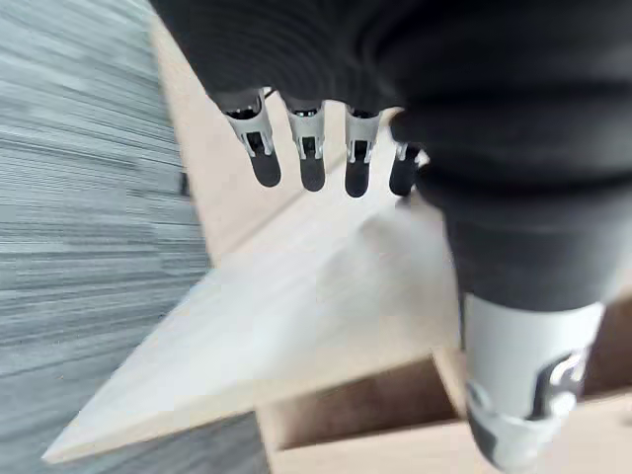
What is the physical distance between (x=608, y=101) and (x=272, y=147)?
128 millimetres

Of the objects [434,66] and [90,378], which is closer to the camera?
[434,66]

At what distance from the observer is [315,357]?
12.1 cm

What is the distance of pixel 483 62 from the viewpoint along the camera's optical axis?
4.8cm

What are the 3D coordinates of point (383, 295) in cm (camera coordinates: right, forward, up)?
(2.4, 12.3, -1.6)

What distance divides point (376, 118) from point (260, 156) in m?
0.06

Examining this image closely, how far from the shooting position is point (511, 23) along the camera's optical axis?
44mm

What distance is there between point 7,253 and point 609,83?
1.945ft

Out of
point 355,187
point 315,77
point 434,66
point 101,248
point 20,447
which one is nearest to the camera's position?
point 434,66

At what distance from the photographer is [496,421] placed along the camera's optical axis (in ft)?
0.24

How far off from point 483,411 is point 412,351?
2.5cm

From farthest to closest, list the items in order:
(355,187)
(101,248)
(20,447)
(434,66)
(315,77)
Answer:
(101,248), (20,447), (355,187), (315,77), (434,66)

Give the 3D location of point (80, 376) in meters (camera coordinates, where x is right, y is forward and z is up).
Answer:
(-0.337, 0.431, -0.169)

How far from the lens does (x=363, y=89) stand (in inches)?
3.00

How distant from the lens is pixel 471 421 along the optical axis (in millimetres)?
84

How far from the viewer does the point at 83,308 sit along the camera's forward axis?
0.46 metres

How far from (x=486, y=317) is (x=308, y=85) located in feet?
0.23

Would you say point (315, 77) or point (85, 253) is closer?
point (315, 77)

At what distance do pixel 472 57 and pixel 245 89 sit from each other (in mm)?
65

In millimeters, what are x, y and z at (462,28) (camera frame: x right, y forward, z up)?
(22, 48, 35)

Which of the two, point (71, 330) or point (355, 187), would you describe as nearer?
point (355, 187)

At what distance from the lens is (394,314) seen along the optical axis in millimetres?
111

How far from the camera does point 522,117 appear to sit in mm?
46
